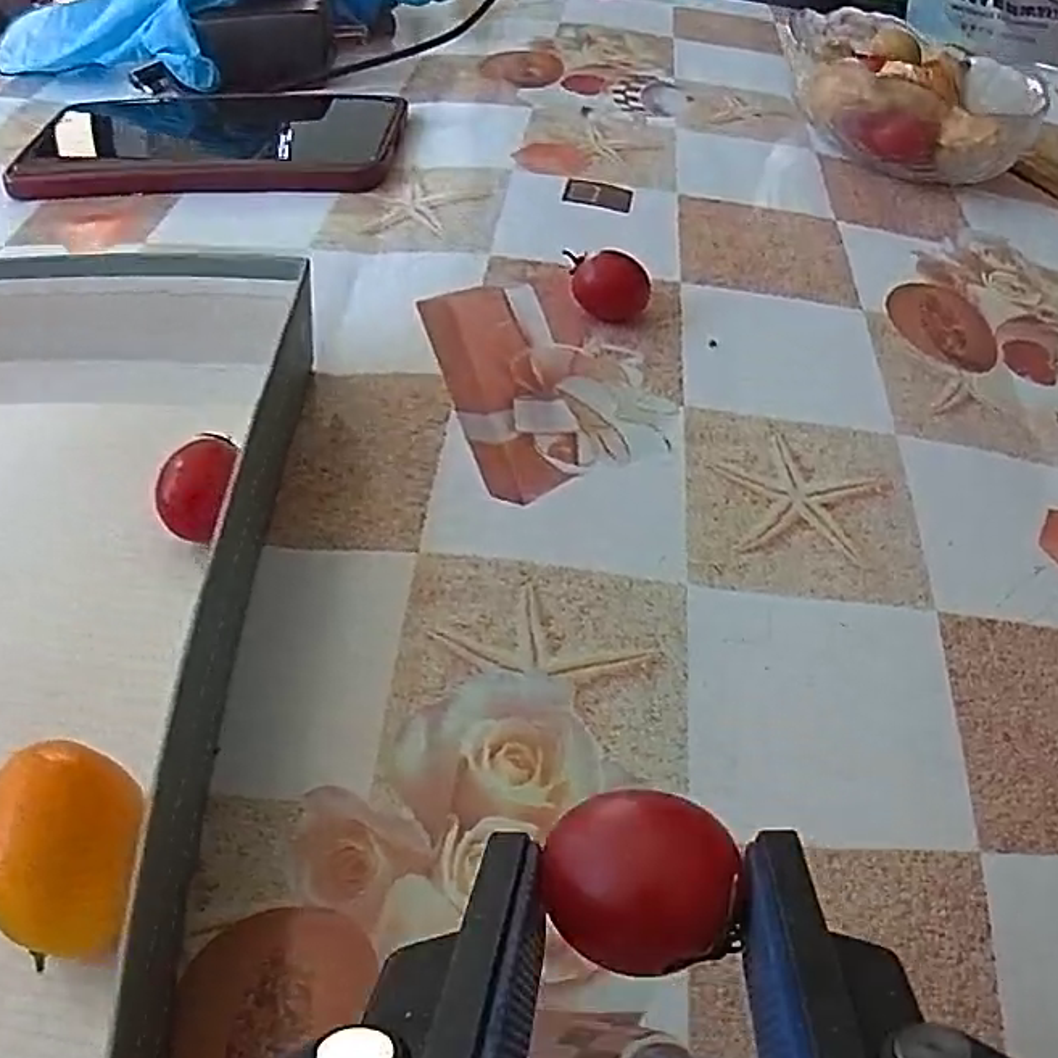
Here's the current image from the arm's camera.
[request] Check whether the red tomato measures more than 0.01 metres from side to side.
[reply] Yes.
[request] If you measured from the camera, would the box or the red tomato be closer?
[reply] The red tomato.
[request] Judging from the image, how far is the red tomato at (640, 883) from the box at (252, 500)?
[reply] About 0.140 metres.
